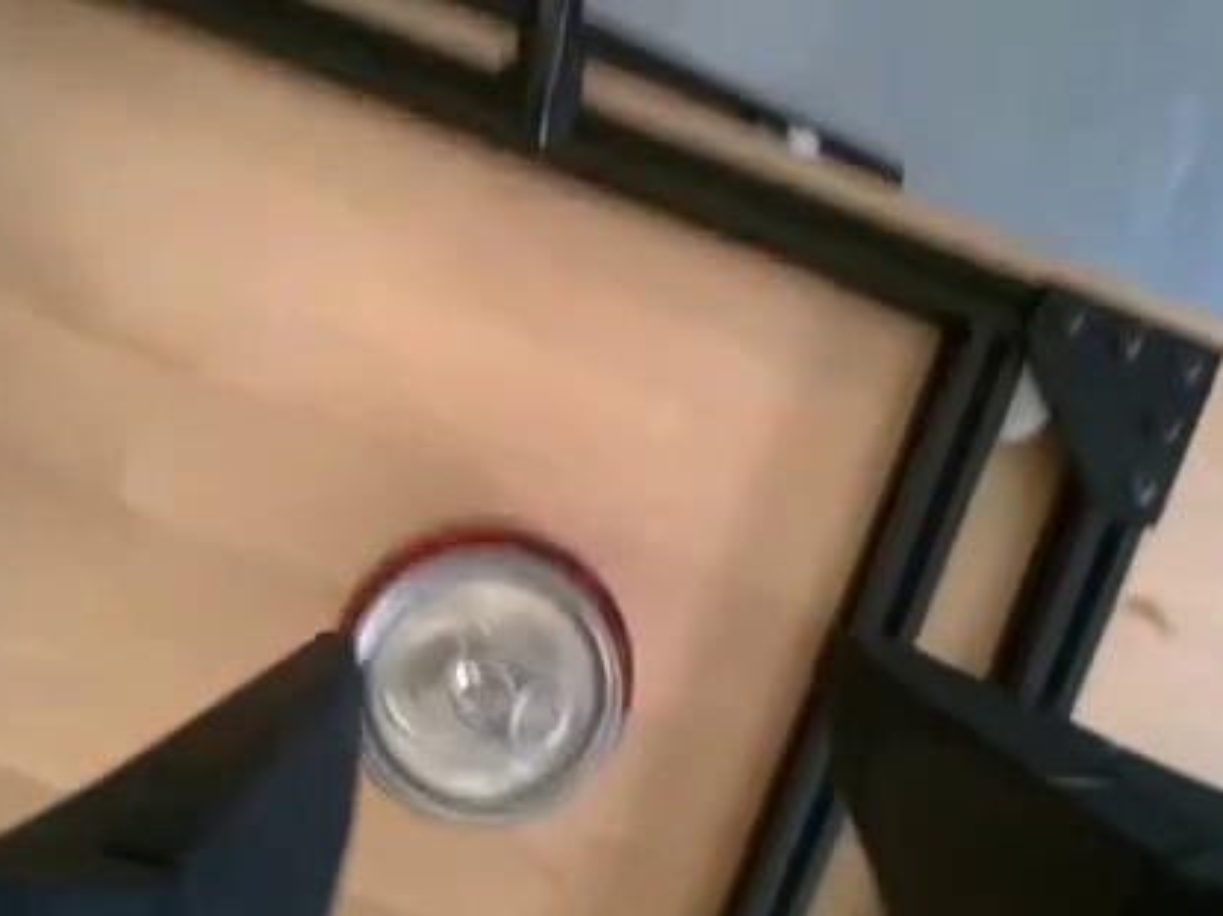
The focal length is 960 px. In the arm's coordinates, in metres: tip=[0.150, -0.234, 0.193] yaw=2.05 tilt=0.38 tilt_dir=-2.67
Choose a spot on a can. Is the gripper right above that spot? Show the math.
Can: at (487, 670)
Spot straight below the gripper: (551, 627)
Error right in the image ≈ -0.014 m
Error up in the image ≈ -0.009 m
Image right, in the arm's axes = (cos(yaw), sin(yaw)) = (cos(2.05), sin(2.05)) = (-0.461, 0.887)
Image up, in the arm's axes = (-sin(yaw), cos(yaw)) = (-0.887, -0.461)
Move = error right × image right + error up × image up = -0.014 × (-0.461, 0.887) + (-0.009) × (-0.887, -0.461) = (0.014, -0.008) m
New position = tip + move = (0.150, -0.234) + (0.014, -0.008) = (0.164, -0.242) m
Length of the move = √(0.014² + (-0.008)²) = 0.016 m
Lined up (within 0.02 m)? 0.016 < 0.02, so yes
